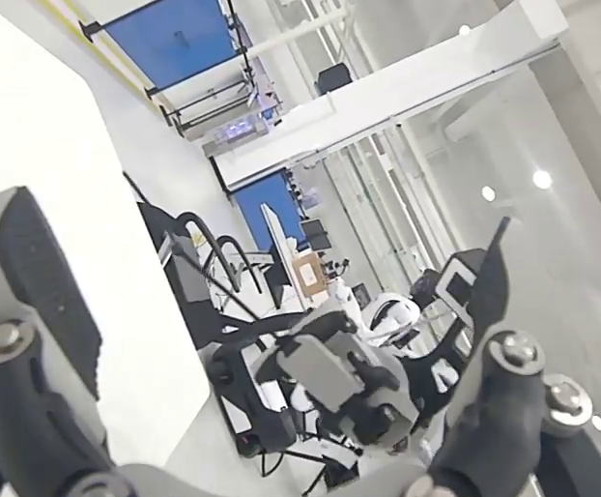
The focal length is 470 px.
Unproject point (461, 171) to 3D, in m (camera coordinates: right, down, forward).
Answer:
(2.593, -1.238, 7.508)

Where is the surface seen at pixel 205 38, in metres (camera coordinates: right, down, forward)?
(-0.810, -1.802, 3.761)

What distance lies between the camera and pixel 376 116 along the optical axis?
6131mm

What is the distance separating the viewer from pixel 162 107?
4.707 m

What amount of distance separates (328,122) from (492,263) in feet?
20.664

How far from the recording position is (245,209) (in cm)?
625.9

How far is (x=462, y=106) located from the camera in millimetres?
7189

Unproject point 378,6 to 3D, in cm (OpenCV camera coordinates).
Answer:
(125.0, -384.1, 705.6)

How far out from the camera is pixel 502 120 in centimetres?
675.7

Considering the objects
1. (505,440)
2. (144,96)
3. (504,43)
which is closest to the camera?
(505,440)

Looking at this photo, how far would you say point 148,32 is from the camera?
3365 millimetres

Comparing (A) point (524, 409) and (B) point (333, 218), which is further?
(B) point (333, 218)

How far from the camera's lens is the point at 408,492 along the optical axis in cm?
7.7

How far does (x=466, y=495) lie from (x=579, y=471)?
2.8 centimetres

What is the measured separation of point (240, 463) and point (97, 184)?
2.359 metres

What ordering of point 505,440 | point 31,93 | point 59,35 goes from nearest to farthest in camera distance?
point 505,440 → point 31,93 → point 59,35

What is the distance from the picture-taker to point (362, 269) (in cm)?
758.2

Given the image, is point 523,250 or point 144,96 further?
point 144,96

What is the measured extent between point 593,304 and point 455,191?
245.6 cm

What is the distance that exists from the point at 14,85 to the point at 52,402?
1.905 feet

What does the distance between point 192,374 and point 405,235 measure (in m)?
6.957

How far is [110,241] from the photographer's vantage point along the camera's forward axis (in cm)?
62.9

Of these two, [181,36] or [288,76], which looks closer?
[181,36]
